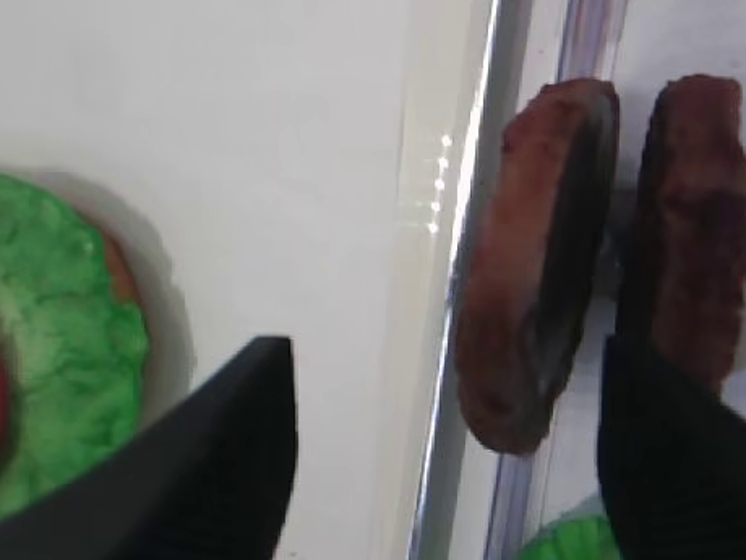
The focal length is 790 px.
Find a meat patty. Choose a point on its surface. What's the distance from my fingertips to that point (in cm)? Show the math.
Where the fingertips would meet: pixel (447, 444), depth ≈ 11.9 cm
Meat patty: pixel (532, 265), depth ≈ 14.5 cm
Ahead = object depth - fingertip depth = 14.5 - 11.9 = 2.6 cm
Right of the fingertips ≈ 1.6 cm
Down from the fingertips ≈ -2.6 cm
Total distance = sqrt(ahead^2 + right^2 + down^2) = sqrt(2.6^2 + 1.6^2 + (-2.6)^2) = 4.0 cm
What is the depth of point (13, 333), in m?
0.243
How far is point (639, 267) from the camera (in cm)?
16.5
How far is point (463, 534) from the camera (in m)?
0.247
